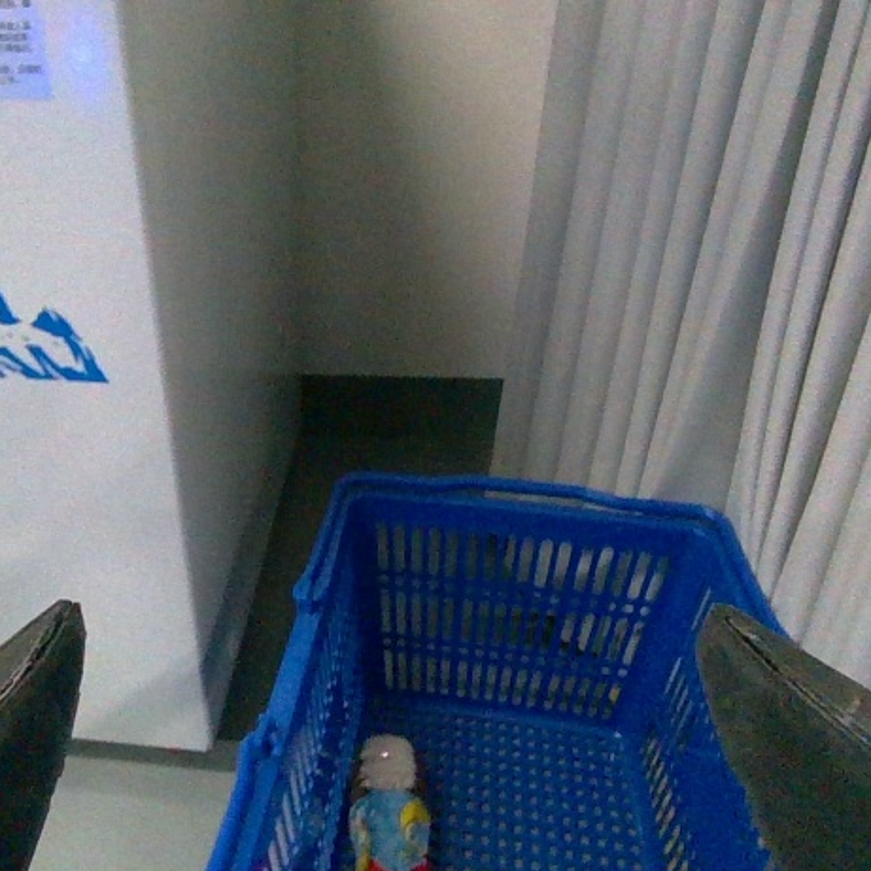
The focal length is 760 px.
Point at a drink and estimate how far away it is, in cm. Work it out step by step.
Location: (386, 830)
Endpoints: (350, 821), (429, 819)
Size in the image = sqrt((429 - 350)^2 + (821 - 819)^2) = 79 px
Real size ≈ 6.4 cm
Distance from the camera = focal length * real size / size in the image = 760 * 6.4 / 79 = 61.6 cm
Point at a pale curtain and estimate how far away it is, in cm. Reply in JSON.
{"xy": [739, 282], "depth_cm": 49.1}
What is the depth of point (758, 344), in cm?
50.4
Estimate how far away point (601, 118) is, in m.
0.614
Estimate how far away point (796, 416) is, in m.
0.479
